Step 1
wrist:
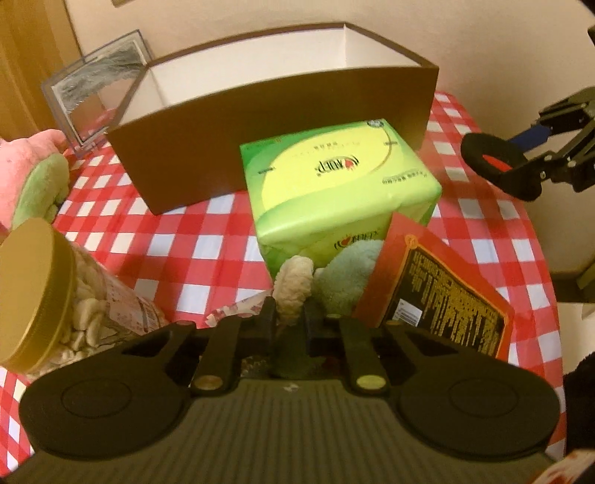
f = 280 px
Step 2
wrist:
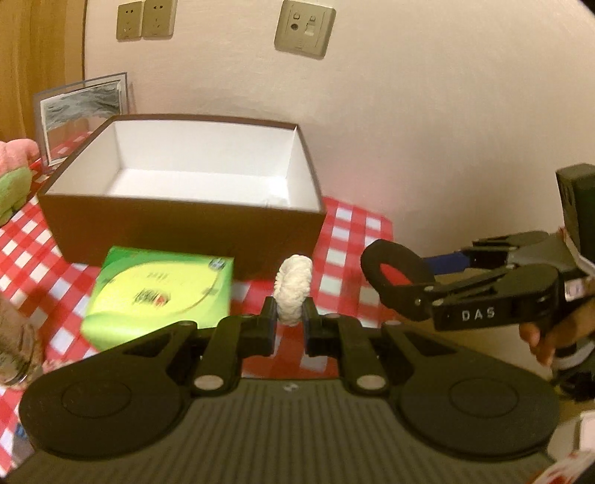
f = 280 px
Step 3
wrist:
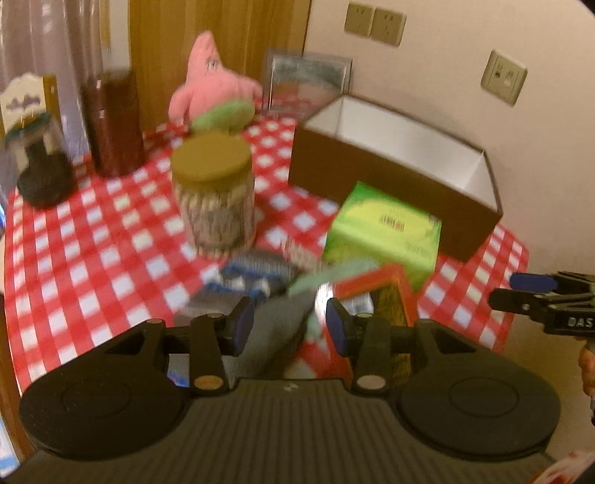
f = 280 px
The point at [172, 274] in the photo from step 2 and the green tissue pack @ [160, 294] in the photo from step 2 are 2.4 cm apart.
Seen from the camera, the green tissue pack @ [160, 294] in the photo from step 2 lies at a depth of 21.2 cm.
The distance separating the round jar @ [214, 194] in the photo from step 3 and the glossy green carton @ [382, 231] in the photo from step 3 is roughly 19.2 cm.
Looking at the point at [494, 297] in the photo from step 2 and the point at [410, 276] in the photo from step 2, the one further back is the point at [410, 276] in the photo from step 2.
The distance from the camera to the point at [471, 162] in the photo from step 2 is 39.3 cm.
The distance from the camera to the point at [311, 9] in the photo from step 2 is 31.8 cm.
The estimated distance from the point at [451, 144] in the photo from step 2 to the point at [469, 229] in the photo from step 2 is 18.1 cm.
